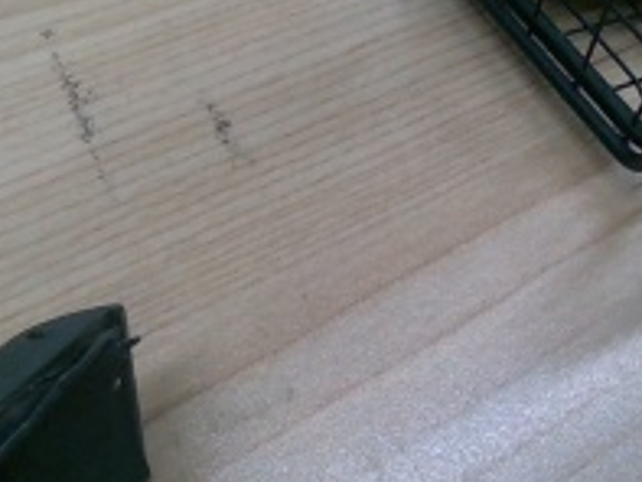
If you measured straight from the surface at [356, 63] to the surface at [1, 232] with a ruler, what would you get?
Close to 6.7 cm.
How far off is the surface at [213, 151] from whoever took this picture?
It's roughly 12.5 cm from the lens.
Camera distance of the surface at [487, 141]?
I'd say 12.0 cm.
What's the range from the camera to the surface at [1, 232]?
Approximately 12.1 cm.
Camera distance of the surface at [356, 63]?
Maybe 13.2 cm.
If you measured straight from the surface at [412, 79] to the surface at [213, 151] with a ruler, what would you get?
The distance is about 3.8 cm.
